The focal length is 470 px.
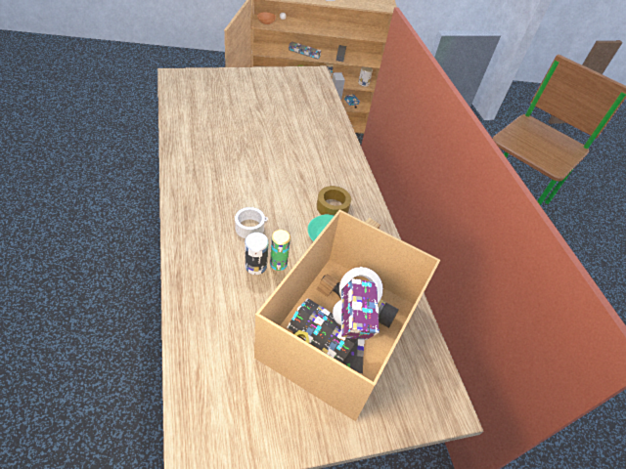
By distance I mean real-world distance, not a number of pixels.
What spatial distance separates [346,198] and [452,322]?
2.239 feet

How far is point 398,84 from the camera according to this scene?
2083 mm

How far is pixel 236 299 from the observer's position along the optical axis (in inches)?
51.82

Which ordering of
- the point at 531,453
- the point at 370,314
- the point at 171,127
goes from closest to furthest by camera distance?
the point at 370,314 → the point at 171,127 → the point at 531,453

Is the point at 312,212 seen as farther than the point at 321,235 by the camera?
Yes

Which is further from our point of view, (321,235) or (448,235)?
(448,235)

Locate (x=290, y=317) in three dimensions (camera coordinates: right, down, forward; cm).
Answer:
(-6.1, 23.0, 129.6)

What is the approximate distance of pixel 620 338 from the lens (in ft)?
3.492

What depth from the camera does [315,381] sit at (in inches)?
43.48

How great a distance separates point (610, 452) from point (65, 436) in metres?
2.281

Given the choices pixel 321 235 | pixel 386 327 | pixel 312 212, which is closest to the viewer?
pixel 321 235

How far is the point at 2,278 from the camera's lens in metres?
2.243

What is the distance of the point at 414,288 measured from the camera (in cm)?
132.3

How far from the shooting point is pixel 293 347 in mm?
1047

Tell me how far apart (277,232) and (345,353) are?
393 mm

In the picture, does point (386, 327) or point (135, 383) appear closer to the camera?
point (386, 327)

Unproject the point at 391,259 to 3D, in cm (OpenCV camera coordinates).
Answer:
(21.9, 6.9, 129.3)

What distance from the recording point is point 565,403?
1254 millimetres

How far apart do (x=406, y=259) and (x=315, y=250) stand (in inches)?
9.84

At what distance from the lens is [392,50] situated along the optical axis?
2.109 m

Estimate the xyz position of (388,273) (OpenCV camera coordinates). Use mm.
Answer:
(218, 111, 1337)

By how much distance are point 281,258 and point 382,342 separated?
0.370 metres

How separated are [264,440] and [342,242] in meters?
0.568
